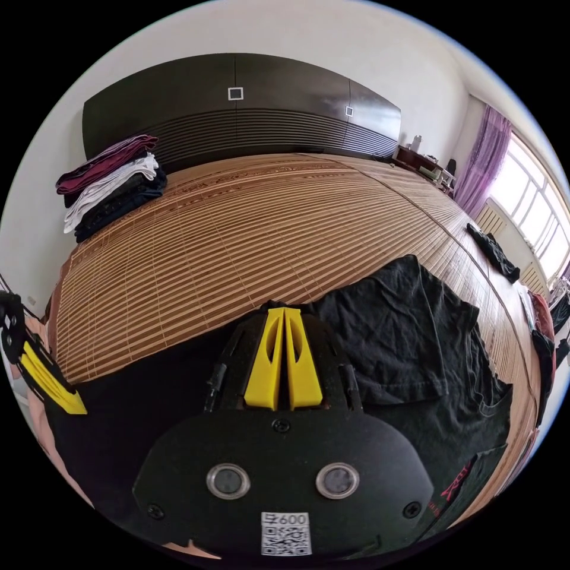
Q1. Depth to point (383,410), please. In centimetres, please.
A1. about 14.8 cm

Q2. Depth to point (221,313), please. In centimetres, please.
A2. about 21.2 cm

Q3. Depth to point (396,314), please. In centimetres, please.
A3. about 21.5 cm

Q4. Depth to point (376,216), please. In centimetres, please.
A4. about 37.5 cm

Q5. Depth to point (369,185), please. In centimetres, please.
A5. about 50.2 cm

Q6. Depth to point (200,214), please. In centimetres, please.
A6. about 33.0 cm

